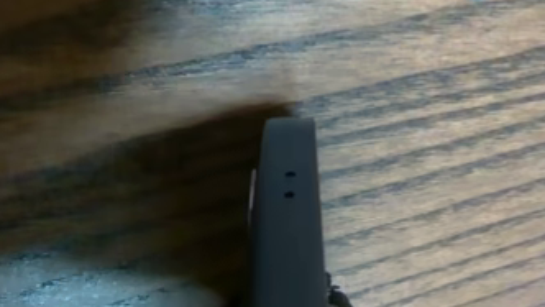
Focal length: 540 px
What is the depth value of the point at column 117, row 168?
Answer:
Maybe 8.2 centimeters.
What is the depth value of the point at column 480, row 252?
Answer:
Maybe 11.9 centimeters.
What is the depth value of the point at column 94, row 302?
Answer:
Maybe 9.2 centimeters.
